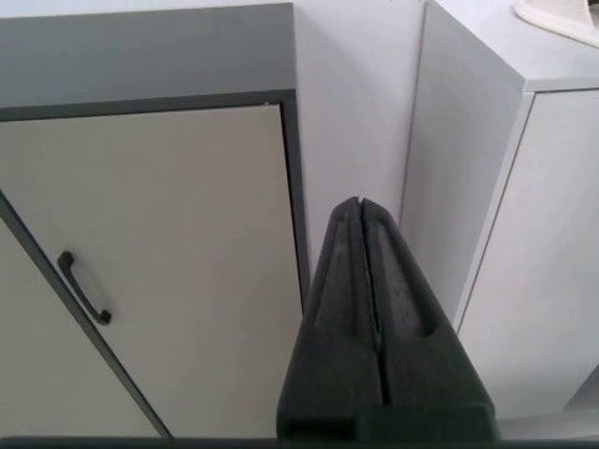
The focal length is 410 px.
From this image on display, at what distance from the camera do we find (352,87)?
0.552 metres

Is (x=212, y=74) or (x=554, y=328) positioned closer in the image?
(x=212, y=74)

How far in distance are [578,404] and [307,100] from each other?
0.689m

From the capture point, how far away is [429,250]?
1.752 feet

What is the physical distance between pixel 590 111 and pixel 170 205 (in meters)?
0.321

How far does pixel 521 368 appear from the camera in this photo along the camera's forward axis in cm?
55.8

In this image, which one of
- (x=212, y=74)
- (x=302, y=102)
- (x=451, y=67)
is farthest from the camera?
(x=302, y=102)

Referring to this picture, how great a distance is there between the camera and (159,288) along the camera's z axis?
409 millimetres

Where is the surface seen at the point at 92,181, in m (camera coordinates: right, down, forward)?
(-0.156, -0.032, 0.326)

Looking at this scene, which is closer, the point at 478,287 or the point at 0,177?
the point at 0,177

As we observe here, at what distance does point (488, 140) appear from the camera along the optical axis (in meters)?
0.338

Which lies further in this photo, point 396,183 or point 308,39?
point 396,183

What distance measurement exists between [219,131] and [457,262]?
282mm

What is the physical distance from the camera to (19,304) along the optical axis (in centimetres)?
43.1

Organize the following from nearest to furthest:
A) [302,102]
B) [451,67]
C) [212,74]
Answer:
1. [212,74]
2. [451,67]
3. [302,102]

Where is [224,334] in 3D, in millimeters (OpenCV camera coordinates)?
(-83, 122, 463)

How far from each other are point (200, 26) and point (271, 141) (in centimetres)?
17.5

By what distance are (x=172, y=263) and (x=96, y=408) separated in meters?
0.341

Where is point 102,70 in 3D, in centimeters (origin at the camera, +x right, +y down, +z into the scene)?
(-14.8, -11.6, 32.6)

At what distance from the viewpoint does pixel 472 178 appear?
0.379 m

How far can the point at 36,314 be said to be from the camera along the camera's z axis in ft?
1.449

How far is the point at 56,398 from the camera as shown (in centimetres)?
56.9

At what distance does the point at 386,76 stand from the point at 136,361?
1.538 ft
